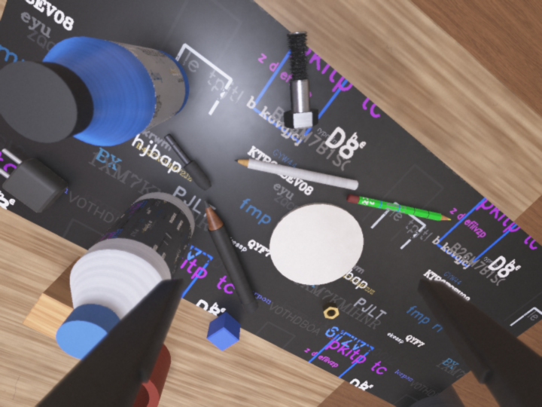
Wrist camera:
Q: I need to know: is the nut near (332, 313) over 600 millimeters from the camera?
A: No.
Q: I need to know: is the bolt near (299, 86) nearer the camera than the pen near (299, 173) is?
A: Yes.
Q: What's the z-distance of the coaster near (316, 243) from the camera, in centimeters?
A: 31.0 centimeters.
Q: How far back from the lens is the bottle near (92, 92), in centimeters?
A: 13.1 centimeters.
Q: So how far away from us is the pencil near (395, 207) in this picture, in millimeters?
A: 292 millimeters.
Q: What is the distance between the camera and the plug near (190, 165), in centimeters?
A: 26.5 centimeters.
